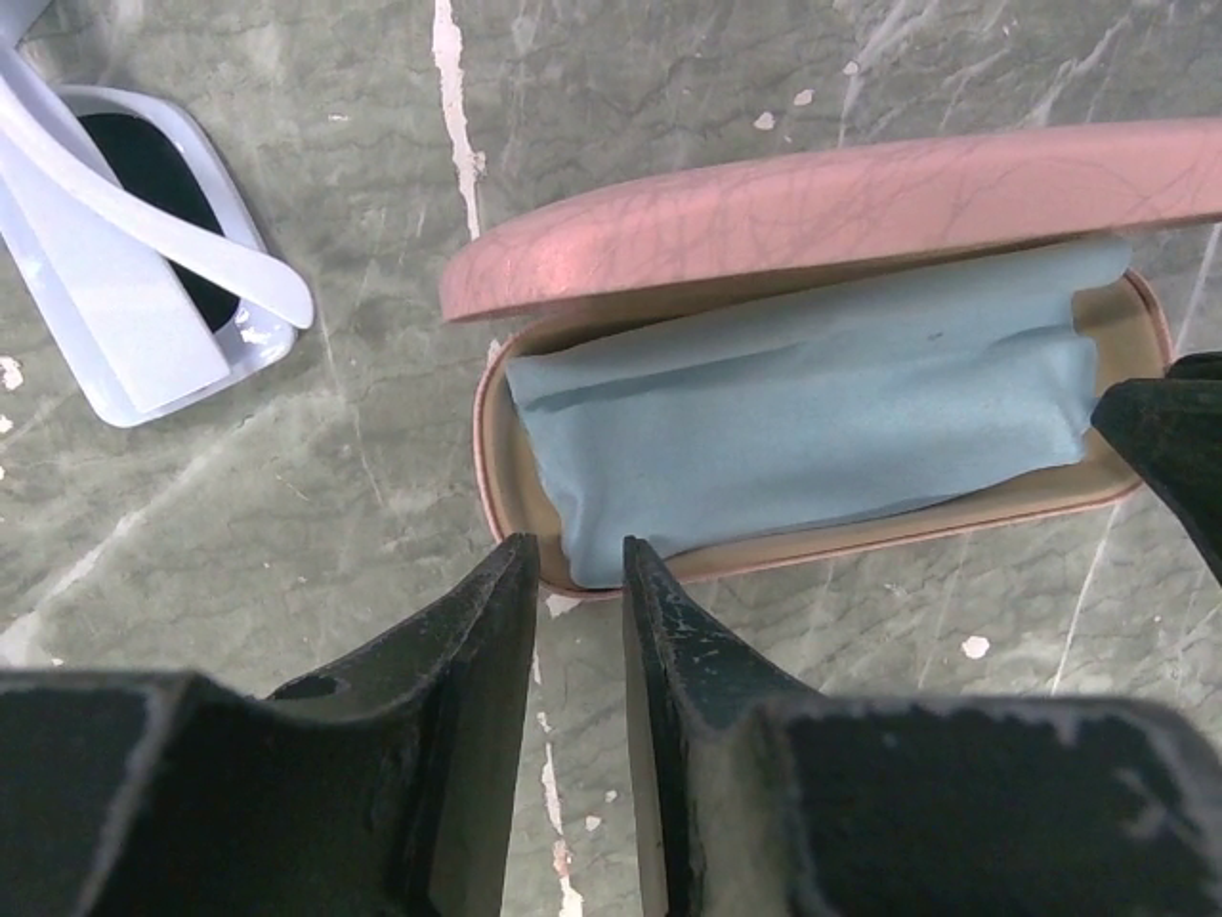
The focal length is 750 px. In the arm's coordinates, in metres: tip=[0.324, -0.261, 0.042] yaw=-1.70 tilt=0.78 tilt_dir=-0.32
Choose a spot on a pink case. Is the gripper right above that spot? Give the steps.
Pink case: pixel (613, 258)
Where the gripper would land: (605, 544)
Error right in the image ≈ -0.007 m
Error up in the image ≈ 0.052 m
Image right, in the arm's axes = (cos(yaw), sin(yaw)) = (cos(-1.70), sin(-1.70)) = (-0.129, -0.992)
Image up, in the arm's axes = (-sin(yaw), cos(yaw)) = (0.992, -0.129)
Move = error right × image right + error up × image up = -0.007 × (-0.129, -0.992) + 0.052 × (0.992, -0.129) = (0.052, 0.000) m
New position = tip + move = (0.324, -0.261) + (0.052, 0.000) = (0.376, -0.261) m
Length of the move = √(0.052² + 0.000²) = 0.052 m
Lined up (within 0.02 m)? 0.052 ≥ 0.02, so no
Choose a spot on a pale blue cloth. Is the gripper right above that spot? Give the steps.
Pale blue cloth: pixel (884, 396)
Where the gripper would land: (605, 544)
Error right in the image ≈ 0.067 m
Error up in the image ≈ 0.031 m
Image right, in the arm's axes = (cos(yaw), sin(yaw)) = (cos(-1.70), sin(-1.70)) = (-0.129, -0.992)
Image up, in the arm's axes = (-sin(yaw), cos(yaw)) = (0.992, -0.129)
Move = error right × image right + error up × image up = 0.067 × (-0.129, -0.992) + 0.031 × (0.992, -0.129) = (0.022, -0.070) m
New position = tip + move = (0.324, -0.261) + (0.022, -0.070) = (0.346, -0.331) m
Length of the move = √(0.022² + (-0.070)²) = 0.073 m
Lined up (within 0.02 m)? 0.073 ≥ 0.02, so no
